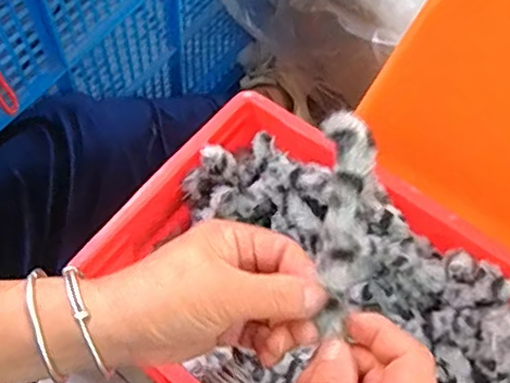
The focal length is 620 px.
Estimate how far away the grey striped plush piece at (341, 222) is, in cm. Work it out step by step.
Edges: (351, 111), (339, 336)
Actual size ≈ 12.0 cm
Size in pixels = sqrt((351 - 339)^2 + (336 - 111)^2) = 225 px
Distance = focal length * actual size / size in pixels = 620 * 12.0 / 225 = 33.1 cm
